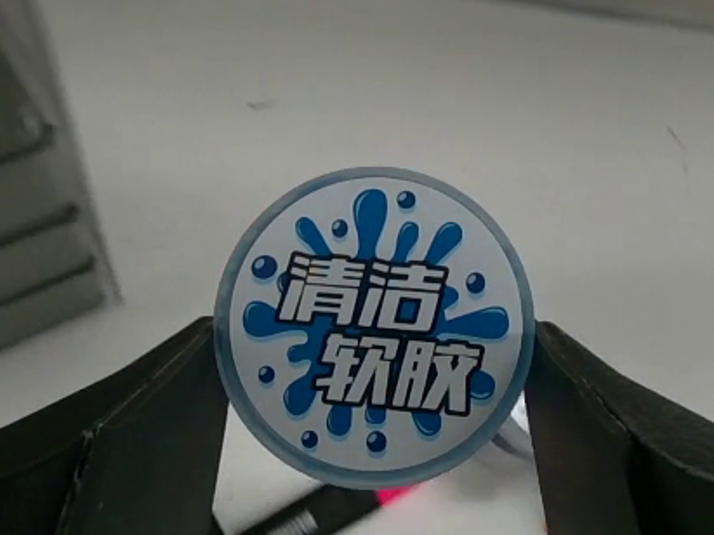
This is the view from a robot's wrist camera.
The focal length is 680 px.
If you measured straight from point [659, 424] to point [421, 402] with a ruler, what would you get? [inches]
2.1in

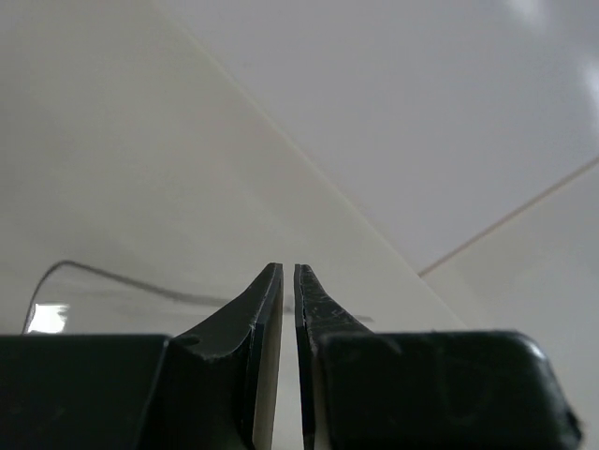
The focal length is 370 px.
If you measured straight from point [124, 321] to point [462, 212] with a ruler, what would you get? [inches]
21.7in

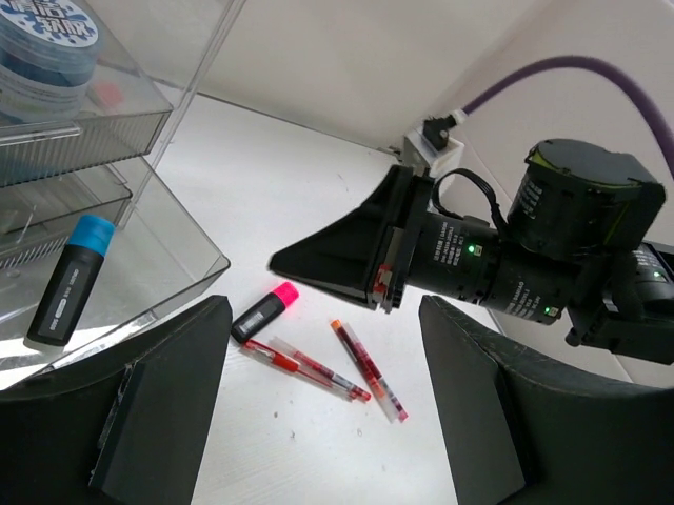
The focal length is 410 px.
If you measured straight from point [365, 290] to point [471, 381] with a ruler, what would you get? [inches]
7.3in

